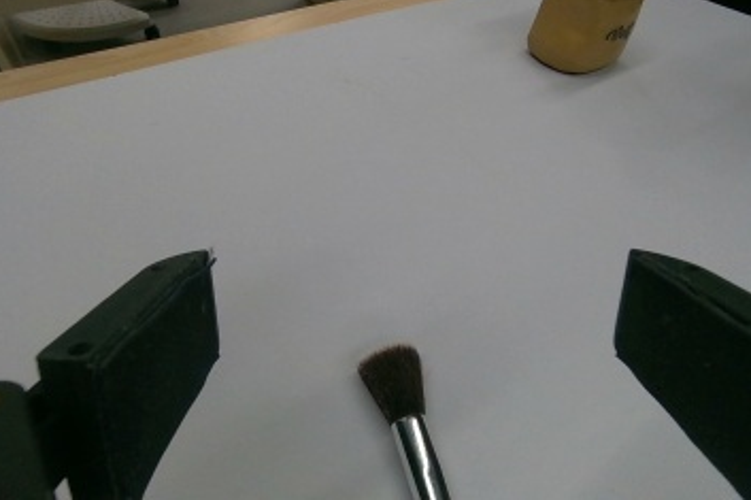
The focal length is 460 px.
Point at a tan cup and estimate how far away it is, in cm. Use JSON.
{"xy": [581, 26], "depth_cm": 35.8}
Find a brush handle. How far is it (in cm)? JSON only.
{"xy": [409, 430], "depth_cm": 17.8}
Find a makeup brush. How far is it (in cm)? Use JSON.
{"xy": [392, 367], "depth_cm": 19.2}
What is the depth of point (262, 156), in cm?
29.7
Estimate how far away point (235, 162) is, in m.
0.292
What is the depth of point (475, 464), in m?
0.174
